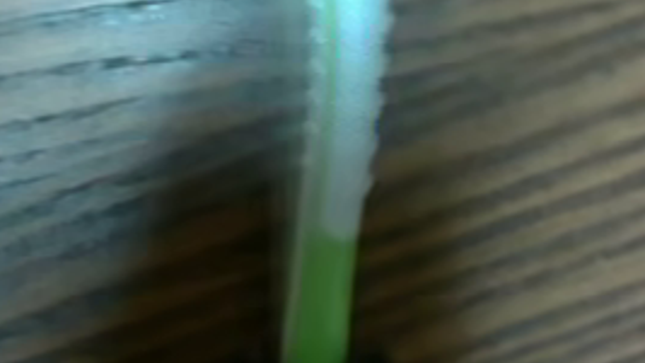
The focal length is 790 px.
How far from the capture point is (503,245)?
105 mm

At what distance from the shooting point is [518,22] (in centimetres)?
10.3

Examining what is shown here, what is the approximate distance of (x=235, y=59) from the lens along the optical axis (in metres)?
0.10

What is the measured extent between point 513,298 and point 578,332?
0.034 feet

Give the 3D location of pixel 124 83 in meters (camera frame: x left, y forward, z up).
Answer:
(0.025, 0.096, 0.012)

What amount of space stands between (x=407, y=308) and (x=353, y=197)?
0.63 inches

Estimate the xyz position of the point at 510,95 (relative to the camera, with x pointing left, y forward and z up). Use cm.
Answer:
(-2.5, 10.3, 1.1)

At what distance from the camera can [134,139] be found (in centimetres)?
9.6

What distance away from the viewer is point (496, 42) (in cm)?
10.3

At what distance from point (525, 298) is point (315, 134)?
35 mm

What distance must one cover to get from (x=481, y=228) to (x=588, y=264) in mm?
16

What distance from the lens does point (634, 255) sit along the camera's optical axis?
108 millimetres

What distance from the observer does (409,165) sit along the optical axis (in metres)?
0.10

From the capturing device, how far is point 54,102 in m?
0.10

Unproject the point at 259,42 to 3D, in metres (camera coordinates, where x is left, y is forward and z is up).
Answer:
(0.008, 0.098, 0.018)

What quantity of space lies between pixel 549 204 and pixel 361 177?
26 millimetres

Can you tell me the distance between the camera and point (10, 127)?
9.4cm
